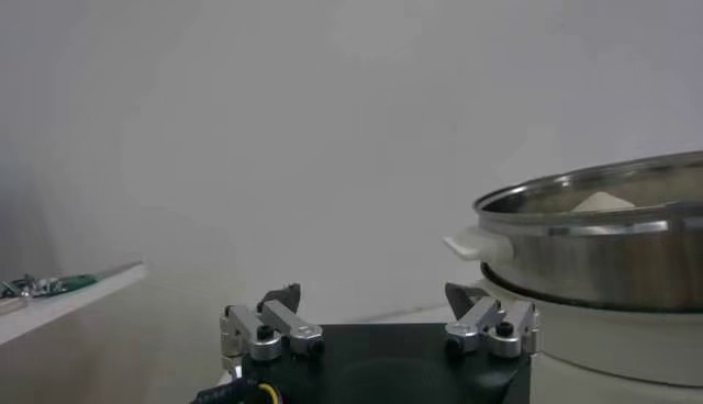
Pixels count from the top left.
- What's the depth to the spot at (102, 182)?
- 0.659m
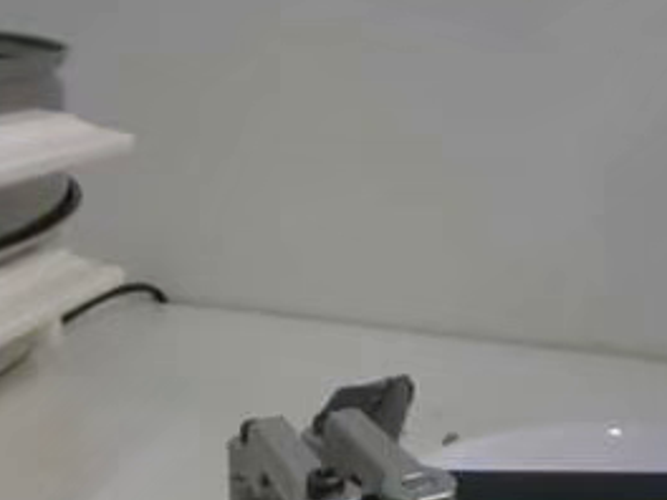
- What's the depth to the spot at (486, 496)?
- 0.159m
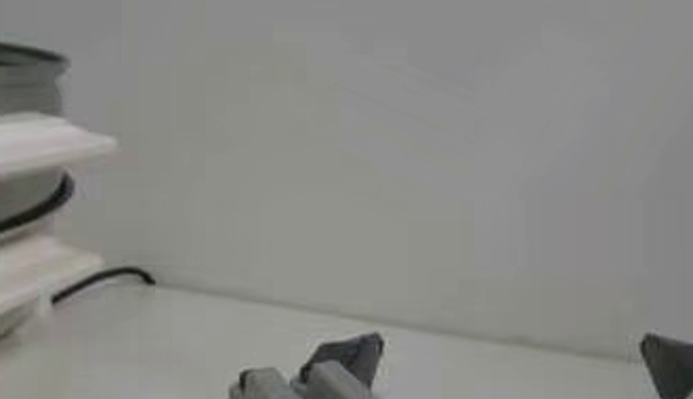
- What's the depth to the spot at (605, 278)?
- 0.559m
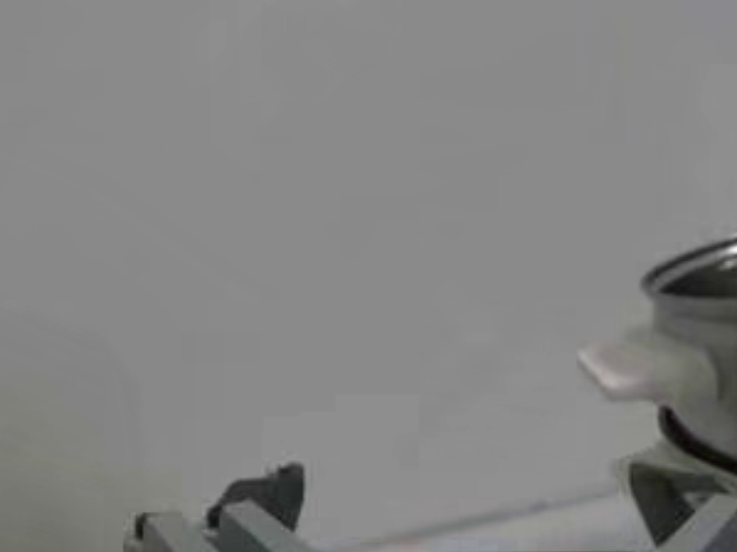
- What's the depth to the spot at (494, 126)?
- 0.659m
